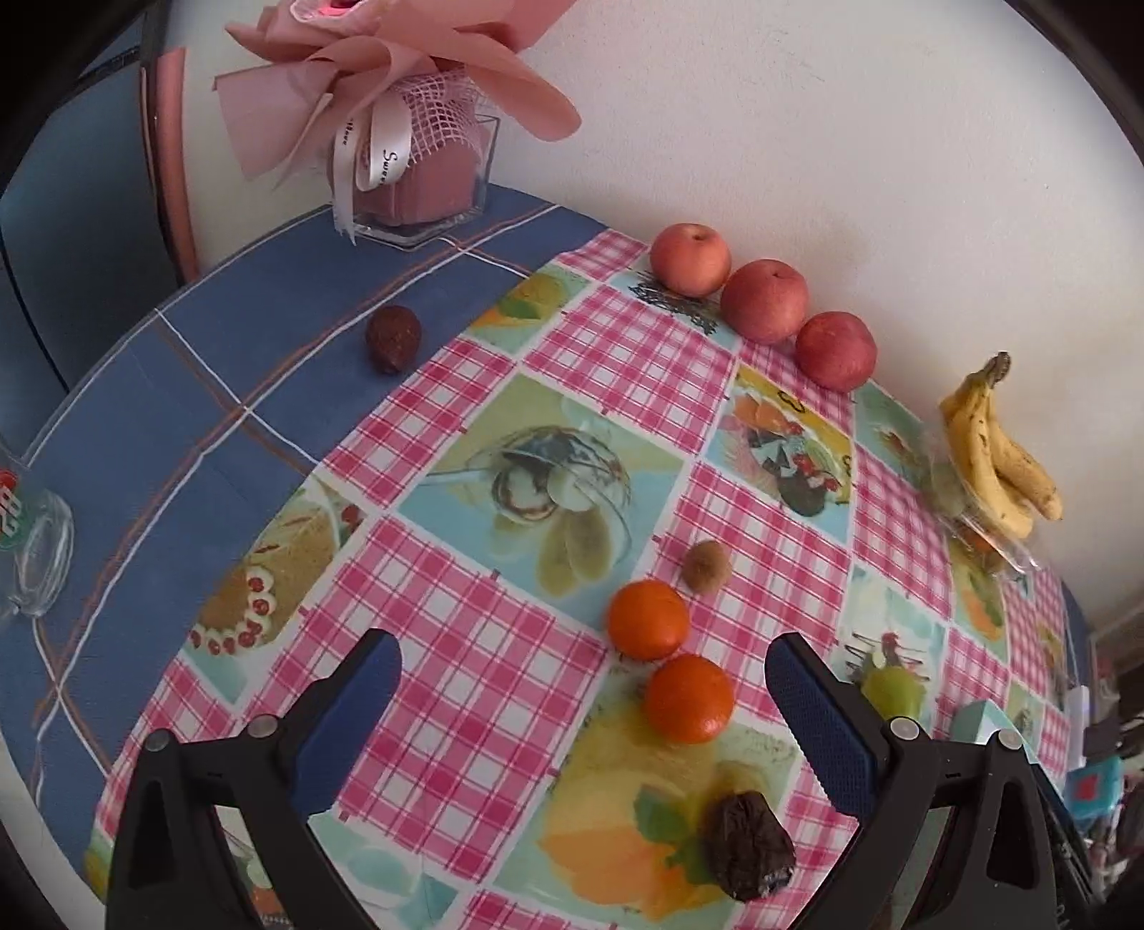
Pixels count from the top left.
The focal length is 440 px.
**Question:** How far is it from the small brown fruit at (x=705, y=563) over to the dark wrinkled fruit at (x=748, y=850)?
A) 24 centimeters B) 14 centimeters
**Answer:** B) 14 centimeters

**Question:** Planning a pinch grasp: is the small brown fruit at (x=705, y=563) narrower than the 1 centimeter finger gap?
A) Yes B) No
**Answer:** B) No

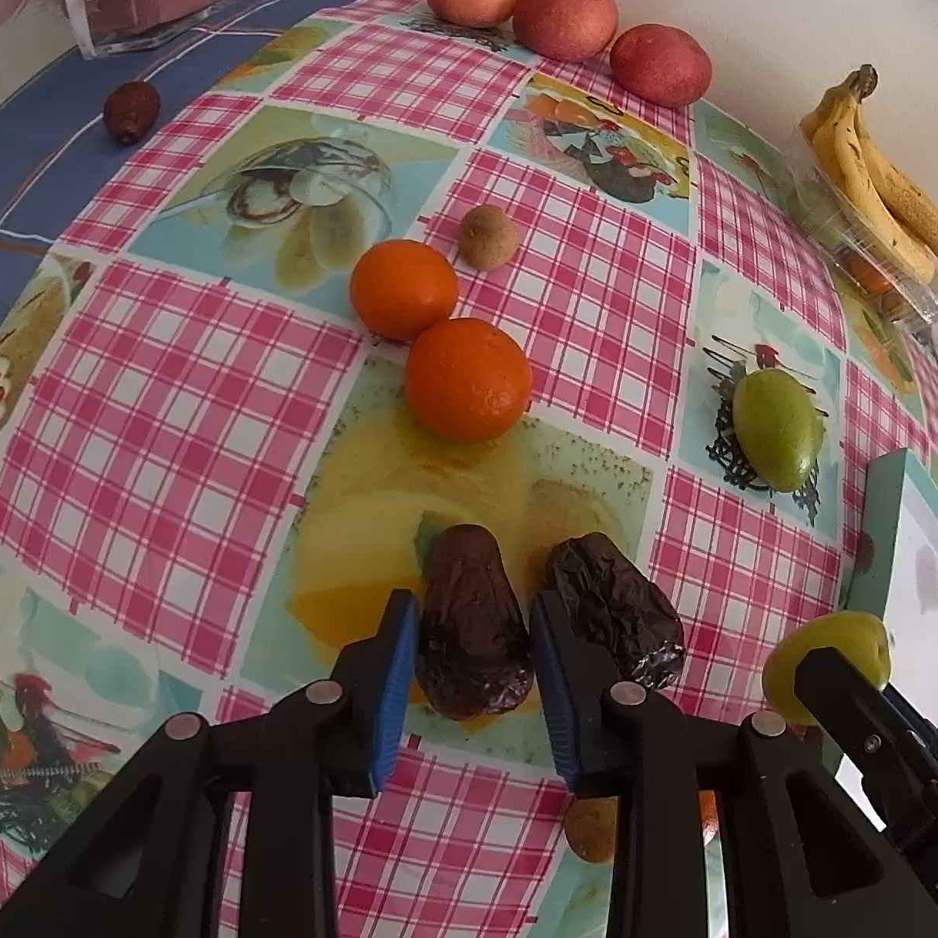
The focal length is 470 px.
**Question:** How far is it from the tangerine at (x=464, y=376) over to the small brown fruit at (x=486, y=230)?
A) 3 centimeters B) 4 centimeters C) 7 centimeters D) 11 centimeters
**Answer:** C) 7 centimeters

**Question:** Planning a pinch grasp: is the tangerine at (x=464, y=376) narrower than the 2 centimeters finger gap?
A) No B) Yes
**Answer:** A) No

